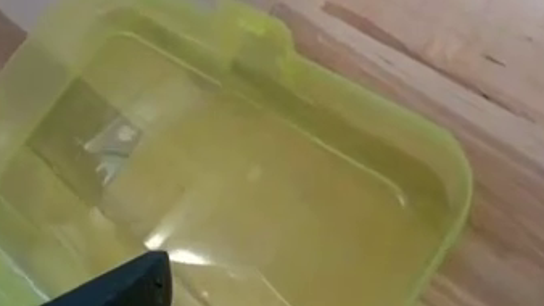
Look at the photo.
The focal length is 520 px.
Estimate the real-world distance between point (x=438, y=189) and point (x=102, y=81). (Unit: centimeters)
Roughly 17.5 cm.
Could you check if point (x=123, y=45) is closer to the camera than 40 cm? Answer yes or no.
Yes.
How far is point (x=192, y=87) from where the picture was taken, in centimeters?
Roughly 24.3 cm.
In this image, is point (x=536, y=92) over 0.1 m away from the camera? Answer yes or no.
Yes.
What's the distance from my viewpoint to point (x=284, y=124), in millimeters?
Roughly 216 mm.
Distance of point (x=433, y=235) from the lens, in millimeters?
Roughly 176 mm.
